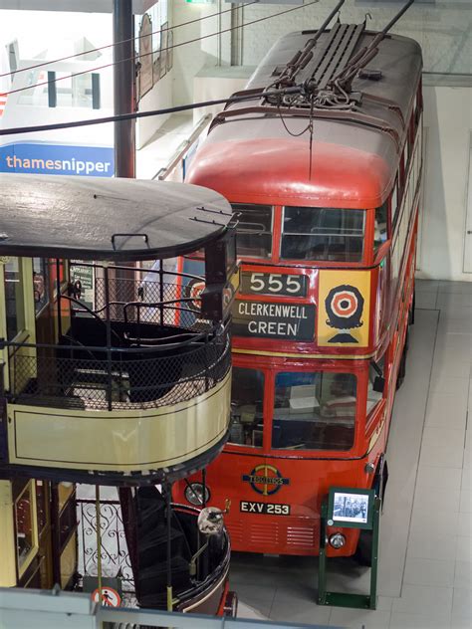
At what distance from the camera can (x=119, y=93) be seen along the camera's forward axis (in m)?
12.0

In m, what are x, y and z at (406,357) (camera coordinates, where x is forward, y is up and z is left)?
(16.52, -0.60, -2.35)

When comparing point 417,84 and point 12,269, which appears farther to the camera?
point 417,84

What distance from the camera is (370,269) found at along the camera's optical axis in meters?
10.3

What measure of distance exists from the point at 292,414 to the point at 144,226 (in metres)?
3.65

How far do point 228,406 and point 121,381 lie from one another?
90 cm

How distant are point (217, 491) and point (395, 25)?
10.9 meters

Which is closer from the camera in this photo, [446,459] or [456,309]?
[446,459]

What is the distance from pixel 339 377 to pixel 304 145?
2.12m

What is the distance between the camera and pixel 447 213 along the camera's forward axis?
19531 mm

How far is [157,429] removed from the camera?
7.72 meters

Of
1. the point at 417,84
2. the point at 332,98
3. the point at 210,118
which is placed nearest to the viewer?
the point at 332,98

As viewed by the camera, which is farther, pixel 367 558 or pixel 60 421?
pixel 367 558

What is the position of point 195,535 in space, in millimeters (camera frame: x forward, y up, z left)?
(10352, -1914, 348)

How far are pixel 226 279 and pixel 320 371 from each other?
282 cm

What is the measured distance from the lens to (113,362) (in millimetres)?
7621

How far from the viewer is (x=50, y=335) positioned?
8.70 m

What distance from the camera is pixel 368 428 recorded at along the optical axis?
11.1m

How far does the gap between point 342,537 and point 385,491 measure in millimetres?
2078

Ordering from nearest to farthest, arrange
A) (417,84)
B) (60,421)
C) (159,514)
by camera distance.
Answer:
(60,421) < (159,514) < (417,84)

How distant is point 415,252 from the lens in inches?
712

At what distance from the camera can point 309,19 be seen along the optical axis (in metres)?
19.8

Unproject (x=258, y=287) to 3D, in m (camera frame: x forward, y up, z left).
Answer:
(10.43, 0.24, -0.19)
